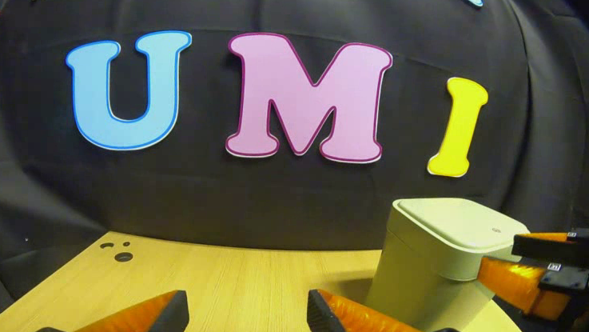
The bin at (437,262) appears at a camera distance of 24 cm.
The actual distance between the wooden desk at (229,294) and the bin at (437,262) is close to 42 cm.
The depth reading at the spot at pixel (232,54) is 48 cm.
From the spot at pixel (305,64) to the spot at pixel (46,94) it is 67 cm.
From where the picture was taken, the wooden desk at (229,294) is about 47 cm away.
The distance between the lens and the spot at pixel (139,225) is 59 cm.
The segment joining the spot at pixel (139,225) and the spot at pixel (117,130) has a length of 30 cm.
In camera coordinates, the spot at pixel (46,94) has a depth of 41 cm.
